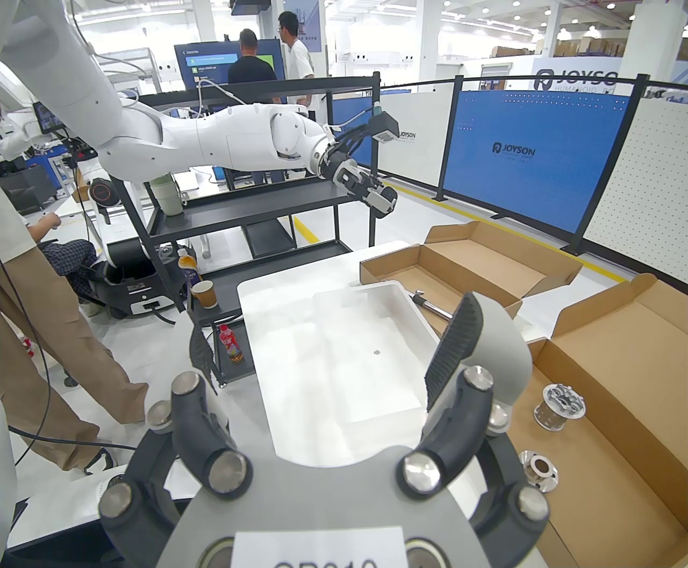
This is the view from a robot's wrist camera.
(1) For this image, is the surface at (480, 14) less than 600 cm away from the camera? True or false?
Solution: True
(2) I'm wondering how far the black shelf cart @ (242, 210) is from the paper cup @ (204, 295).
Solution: 39.7 cm
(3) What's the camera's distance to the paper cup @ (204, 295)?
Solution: 107.7 cm
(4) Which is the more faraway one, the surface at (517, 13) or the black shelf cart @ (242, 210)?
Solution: The surface at (517, 13)
